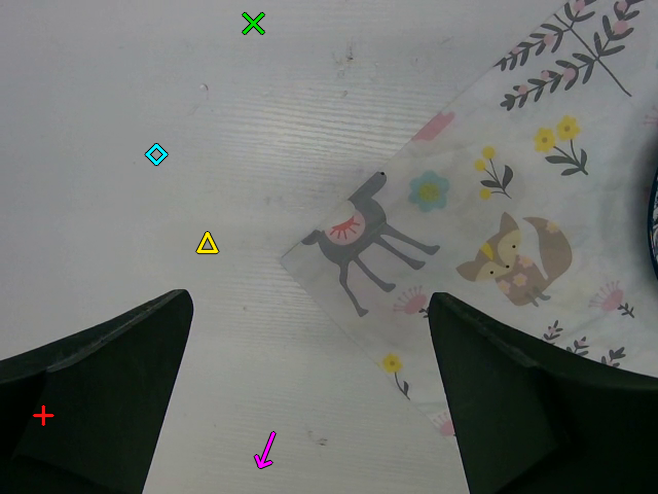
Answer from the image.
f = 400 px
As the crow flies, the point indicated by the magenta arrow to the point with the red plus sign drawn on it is two hundred eighty millimetres.
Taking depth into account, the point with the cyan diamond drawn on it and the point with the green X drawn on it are one hundred seven millimetres apart.
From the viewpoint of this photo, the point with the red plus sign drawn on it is seventy-three millimetres away.
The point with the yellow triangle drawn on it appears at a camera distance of two hundred eighty-two millimetres.
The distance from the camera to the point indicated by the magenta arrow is three hundred sixteen millimetres.
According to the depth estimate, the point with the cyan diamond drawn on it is two hundred seventy-three millimetres from the camera.
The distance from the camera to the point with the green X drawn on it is two hundred fifty-one millimetres.
